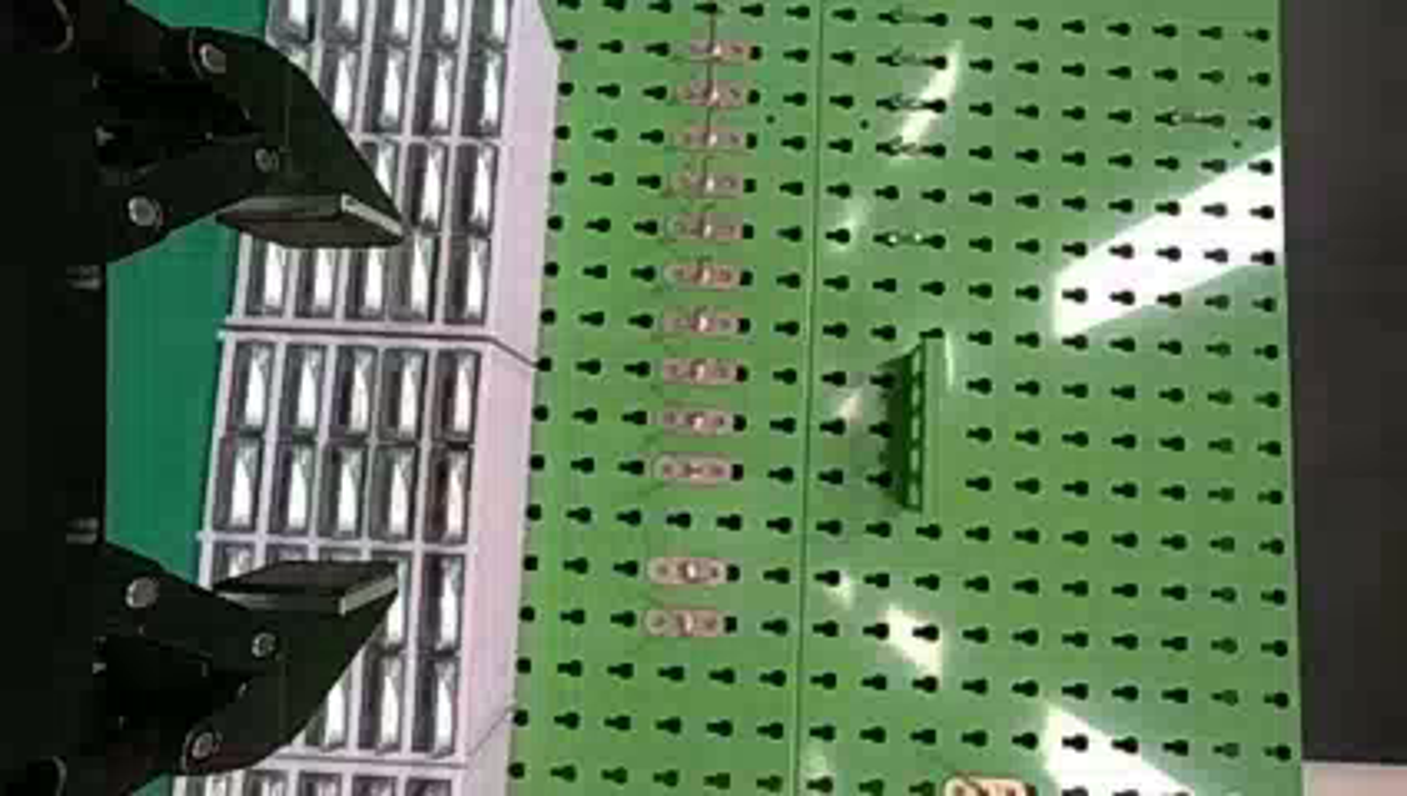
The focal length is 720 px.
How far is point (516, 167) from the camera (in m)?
0.626
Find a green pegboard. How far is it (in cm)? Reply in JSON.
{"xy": [1010, 164], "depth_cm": 75.8}
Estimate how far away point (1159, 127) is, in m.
0.761
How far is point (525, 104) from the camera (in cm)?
64.7
